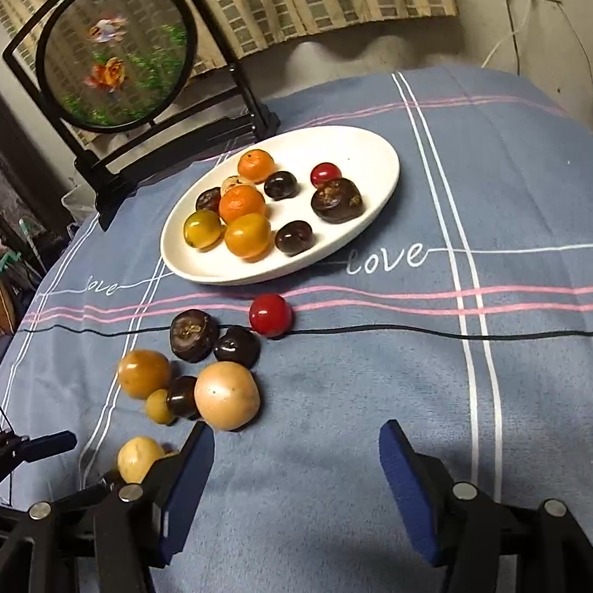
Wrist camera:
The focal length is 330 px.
grip width for the shiny red tomato-like sphere located at (271, 315)	3 cm
the brighter orange located at (244, 199) observed depth	29 cm
the shiny red tomato-like sphere located at (271, 315) to the brighter orange located at (244, 199) dist	14 cm
closest between the white oval plate located at (363, 158) and the shiny red tomato-like sphere located at (271, 315)	The shiny red tomato-like sphere
